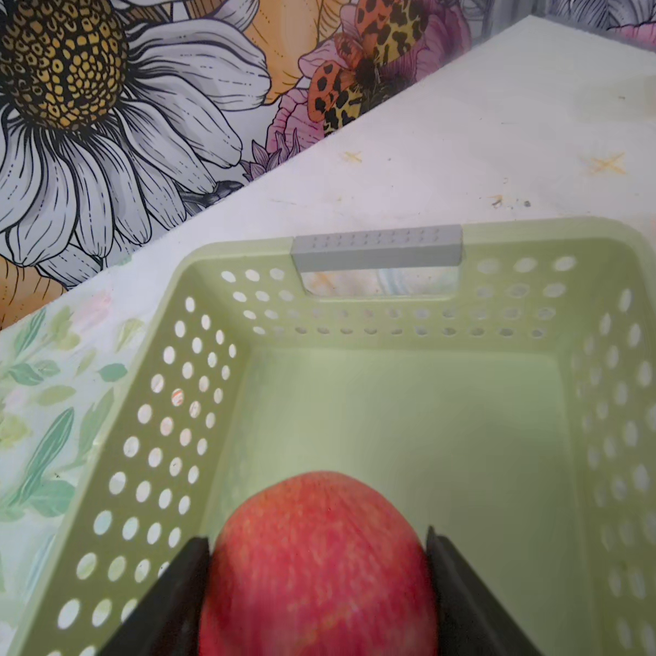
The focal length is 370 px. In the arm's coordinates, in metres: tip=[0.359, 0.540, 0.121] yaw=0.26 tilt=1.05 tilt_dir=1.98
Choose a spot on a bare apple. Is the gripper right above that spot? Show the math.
Bare apple: at (318, 567)
Where the gripper would land: (321, 552)
Offset right in the image: about 0.005 m
Offset up in the image: about -0.004 m
Image right, in the arm's axes = (cos(yaw), sin(yaw)) = (cos(0.26), sin(0.26)) = (0.966, 0.257)
Image up, in the arm's axes = (-sin(yaw), cos(yaw)) = (-0.257, 0.966)
Move = offset right * image right + offset up * image up = 0.005 * (0.966, 0.257) + (-0.004) * (-0.257, 0.966) = (0.006, -0.003) m
New position = tip + move = (0.359, 0.540) + (0.006, -0.003) = (0.365, 0.537) m
Length of the move = sqrt(0.006^2 + (-0.003)^2) = 0.007 m
Lined up (within 0.02 m)? 0.007 < 0.02, so yes
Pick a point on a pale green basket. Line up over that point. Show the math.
Pale green basket: at (168, 432)
Where the gripper would land: (321, 552)
Offset right in the image: about -0.097 m
Offset up in the image: about 0.057 m
Image right, in the arm's axes = (cos(yaw), sin(yaw)) = (cos(0.26), sin(0.26)) = (0.966, 0.257)
Image up, in the arm's axes = (-sin(yaw), cos(yaw)) = (-0.257, 0.966)
Move = offset right * image right + offset up * image up = -0.097 * (0.966, 0.257) + 0.057 * (-0.257, 0.966) = (-0.108, 0.030) m
New position = tip + move = (0.359, 0.540) + (-0.108, 0.030) = (0.251, 0.570) m
Length of the move = sqrt((-0.108)^2 + 0.030^2) = 0.112 m
Lined up to begin with (within 0.02 m)? 0.112 >= 0.02, so no
